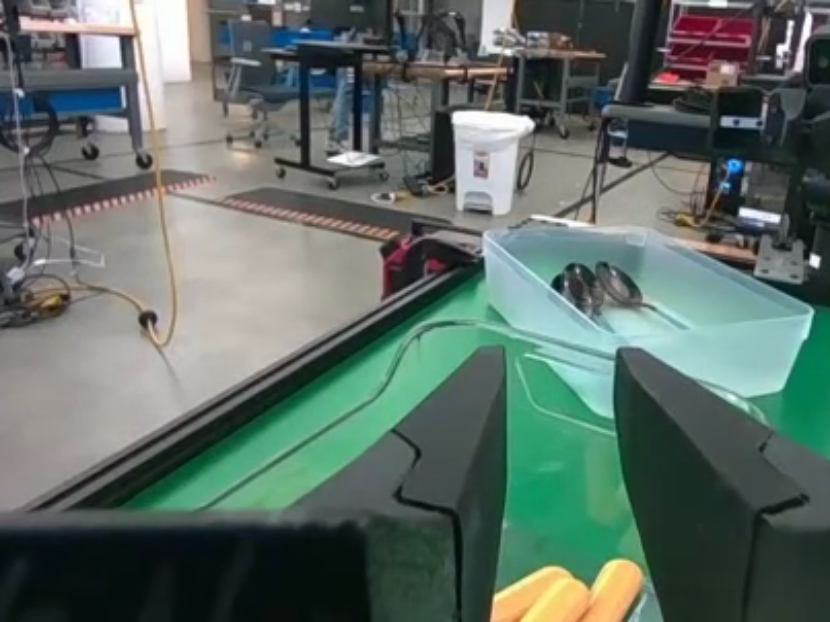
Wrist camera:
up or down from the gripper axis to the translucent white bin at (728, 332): Down.
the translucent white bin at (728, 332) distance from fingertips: 0.401 m.
